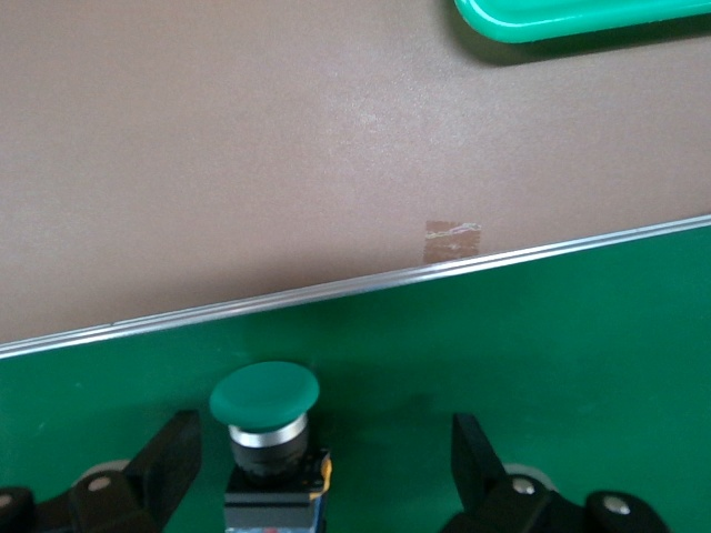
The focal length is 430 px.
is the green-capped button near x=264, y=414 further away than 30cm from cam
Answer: No
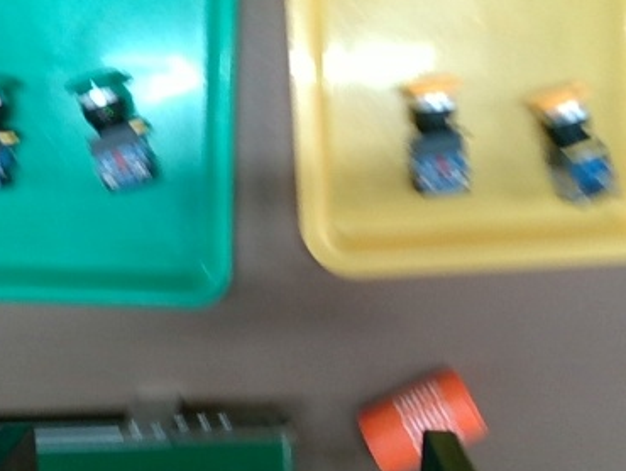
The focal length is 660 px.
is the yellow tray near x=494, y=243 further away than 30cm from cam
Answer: Yes
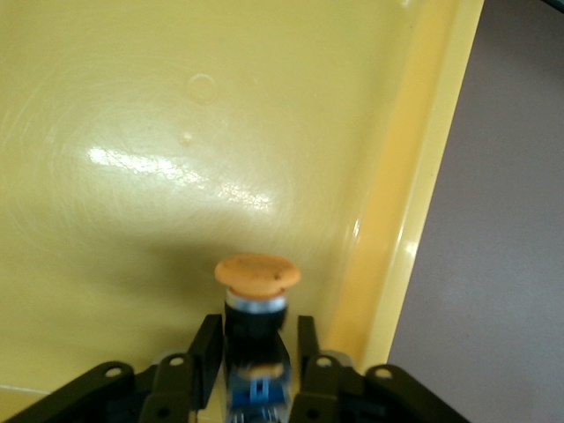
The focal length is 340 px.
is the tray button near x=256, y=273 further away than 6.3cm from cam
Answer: Yes
